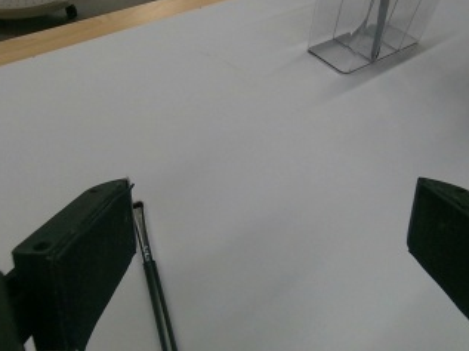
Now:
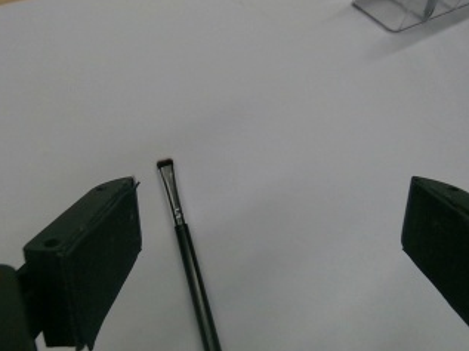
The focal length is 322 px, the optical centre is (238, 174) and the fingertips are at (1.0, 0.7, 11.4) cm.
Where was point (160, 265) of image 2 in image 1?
[130, 303]
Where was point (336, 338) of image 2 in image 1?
out of view
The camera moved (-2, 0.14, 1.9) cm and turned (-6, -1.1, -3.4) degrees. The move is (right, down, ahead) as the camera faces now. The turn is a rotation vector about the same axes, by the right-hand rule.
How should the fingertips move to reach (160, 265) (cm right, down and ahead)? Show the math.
Match in image 1: (130, 303)
Lens distortion: small
With the camera's turn undone = (130, 303) rotated by (6, 1.1, 3.4) degrees = (134, 259)
Shift in x = 134 - 160 = -26 px
Pixels from centre = 134 - 238 = -104 px
Depth = (focal length * move right - pixels from centre * move ahead) / shift = (322 * (-2) - (-104) * 1.9) / (-26) = (-644 - (-197.6)) / (-26) = -446.4 / (-26) = 17.2 cm
Right of the camera = (x - centre x) * depth / focal length = (160 - 238) * 17.2 / 322 = -4.2 cm
Down from the camera = (y - centre y) * depth / focal length = (265 - 174) * 17.2 / 322 = 4.9 cm
From the fingertips = (right, down, depth) - fingertips = (-4.2, 4.9, 17.2) - (1.0, 0.7, 11.4) = (-5.2, 4.2, 5.8) cm
Between the fingers? no
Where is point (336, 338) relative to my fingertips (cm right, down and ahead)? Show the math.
Match in image 1: out of view, so can't triangulate
Depth by eye: about 15.0 cm
Right of the camera = (x - centre x) * depth / focal length = (336 - 238) * 15.0 / 322 = 4.6 cm
Down from the camera = (y - centre y) * depth / focal length = (338 - 174) * 15.0 / 322 = 7.6 cm
From the fingertips = (right, down, depth) - fingertips = (4.6, 7.6, 15.0) - (1.0, 0.7, 11.4) = (3.6, 6.9, 3.6) cm
Between the fingers? no
